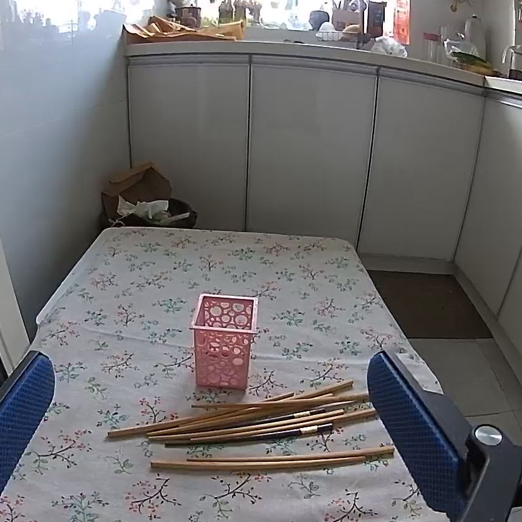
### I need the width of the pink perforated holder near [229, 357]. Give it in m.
~0.06 meters

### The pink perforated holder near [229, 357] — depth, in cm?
~42 centimeters

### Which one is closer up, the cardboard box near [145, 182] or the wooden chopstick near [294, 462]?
the wooden chopstick

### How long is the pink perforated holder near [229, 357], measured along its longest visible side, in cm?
~11 centimeters

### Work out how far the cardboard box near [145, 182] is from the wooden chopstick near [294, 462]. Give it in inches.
~36 inches

